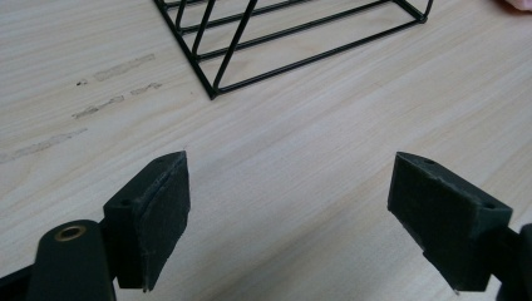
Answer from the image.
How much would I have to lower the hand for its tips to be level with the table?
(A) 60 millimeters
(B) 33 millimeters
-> (B) 33 millimeters
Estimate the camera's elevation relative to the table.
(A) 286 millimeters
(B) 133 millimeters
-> (B) 133 millimeters
